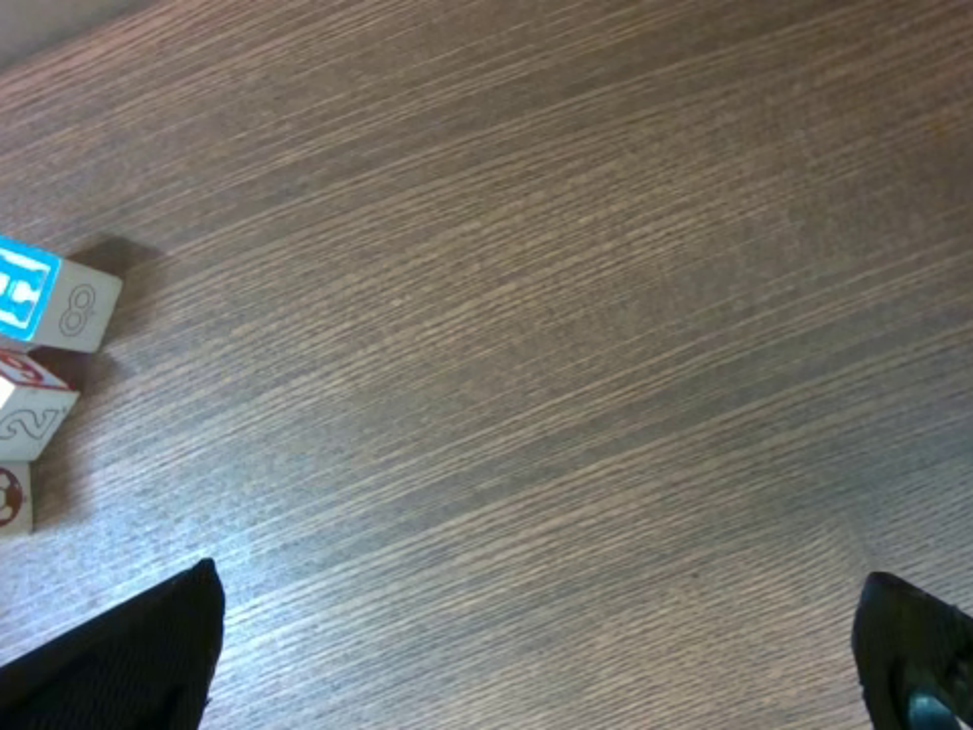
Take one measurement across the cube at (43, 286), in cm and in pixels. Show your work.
Real span: about 2.9 cm
Opposite edges: (24, 340), (54, 256)
Apparent span = sqrt((54 - 24)^2 + (340 - 256)^2) = 89 px
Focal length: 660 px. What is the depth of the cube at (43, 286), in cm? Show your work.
Depth = focal length * real span / apparent span = 660 * 2.9 / 89 = 21.5 cm
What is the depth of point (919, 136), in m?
0.23
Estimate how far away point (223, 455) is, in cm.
23.5
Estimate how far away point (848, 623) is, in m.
0.21
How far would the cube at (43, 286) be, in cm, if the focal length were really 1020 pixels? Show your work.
Depth = focal length * real span / apparent span = 1020 * 2.9 / 89 = 33.2 cm
